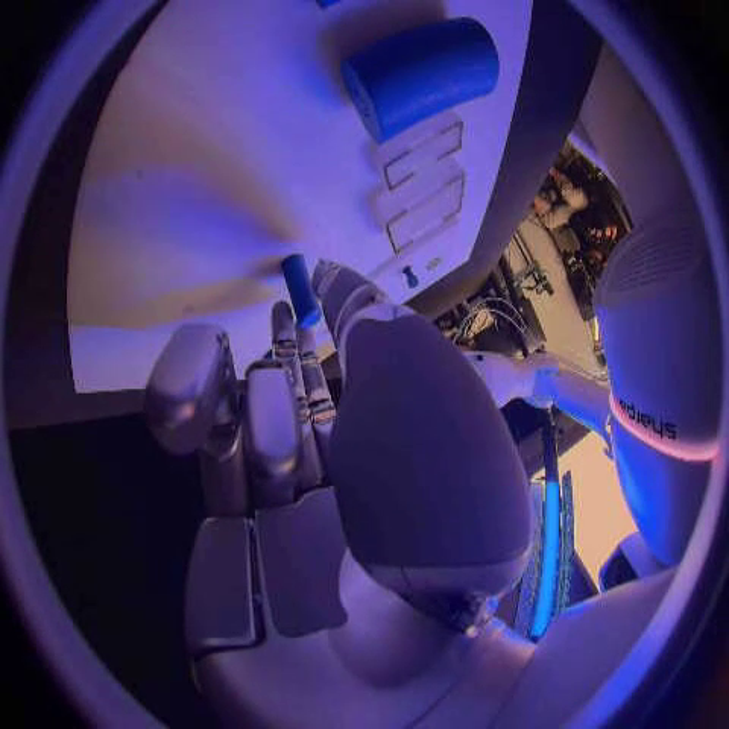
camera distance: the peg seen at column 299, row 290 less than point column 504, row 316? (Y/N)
Y

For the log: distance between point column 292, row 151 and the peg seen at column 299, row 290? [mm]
About 67 millimetres

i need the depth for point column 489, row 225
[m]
About 0.240 metres

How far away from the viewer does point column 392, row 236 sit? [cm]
About 14.5 centimetres

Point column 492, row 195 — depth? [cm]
About 17.4 centimetres

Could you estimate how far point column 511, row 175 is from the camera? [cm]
About 15.0 centimetres

